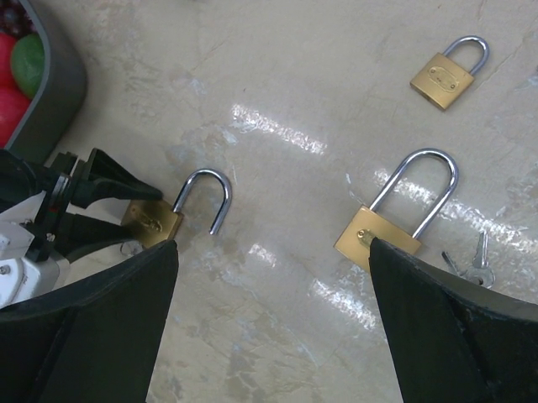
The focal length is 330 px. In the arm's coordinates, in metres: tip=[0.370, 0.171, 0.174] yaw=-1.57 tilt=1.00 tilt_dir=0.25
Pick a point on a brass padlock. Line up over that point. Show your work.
Brass padlock: at (443, 80)
Spot straight below the gripper: (335, 240)
Offset right in the image ≈ 0.088 m
Offset up in the image ≈ 0.126 m
Image right, in the arm's axes = (cos(yaw), sin(yaw)) = (cos(-1.57), sin(-1.57)) = (0.001, -1.000)
Image up, in the arm's axes = (-sin(yaw), cos(yaw)) = (1.000, 0.001)
Move = offset right × image right + offset up × image up = 0.088 × (0.001, -1.000) + 0.126 × (1.000, 0.001) = (0.126, -0.088) m
New position = tip + move = (0.370, 0.171) + (0.126, -0.088) = (0.496, 0.083) m
Length of the move = √(0.126² + (-0.088)²) = 0.154 m
Already lined up (within 0.02 m)? 0.154 ≥ 0.02, so no
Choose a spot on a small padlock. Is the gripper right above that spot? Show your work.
Small padlock: at (152, 220)
Spot straight below the gripper: (335, 240)
Offset right in the image ≈ -0.199 m
Offset up in the image ≈ 0.019 m
Image right, in the arm's axes = (cos(yaw), sin(yaw)) = (cos(-1.57), sin(-1.57)) = (0.001, -1.000)
Image up, in the arm's axes = (-sin(yaw), cos(yaw)) = (1.000, 0.001)
Move = offset right × image right + offset up × image up = -0.199 × (0.001, -1.000) + 0.019 × (1.000, 0.001) = (0.019, 0.199) m
New position = tip + move = (0.370, 0.171) + (0.019, 0.199) = (0.389, 0.370) m
Length of the move = √(0.019² + 0.199²) = 0.200 m
Lined up (within 0.02 m)? 0.200 ≥ 0.02, so no
